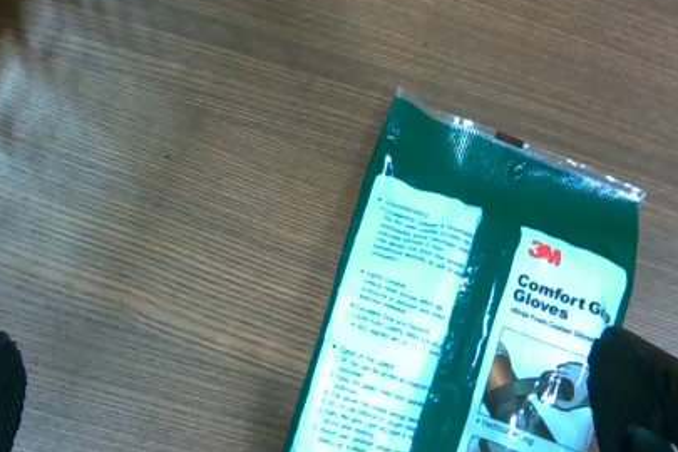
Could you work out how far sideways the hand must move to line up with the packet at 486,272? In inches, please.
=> Roughly 3.1 inches to the right.
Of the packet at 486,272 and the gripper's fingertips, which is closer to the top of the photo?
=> The packet at 486,272 is closer to the top edge than the gripper's fingertips.
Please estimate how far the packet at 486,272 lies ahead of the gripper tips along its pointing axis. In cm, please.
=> Approximately 12.7 centimeters.
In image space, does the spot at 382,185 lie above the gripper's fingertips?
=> Yes.
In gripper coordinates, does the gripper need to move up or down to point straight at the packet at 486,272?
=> The gripper should go down.
